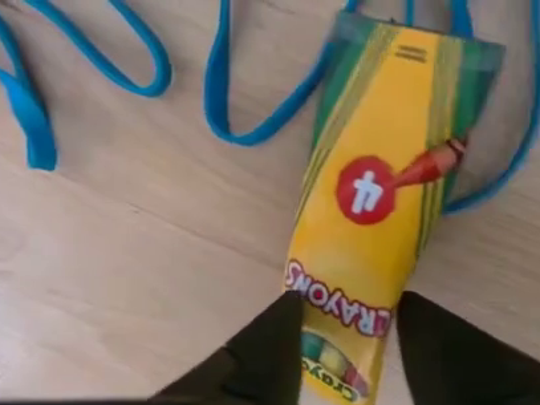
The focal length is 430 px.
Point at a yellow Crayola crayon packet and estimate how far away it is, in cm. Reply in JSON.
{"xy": [413, 75], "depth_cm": 8.7}
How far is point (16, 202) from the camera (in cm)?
14.0
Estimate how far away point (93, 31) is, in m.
0.117
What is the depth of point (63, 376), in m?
0.160
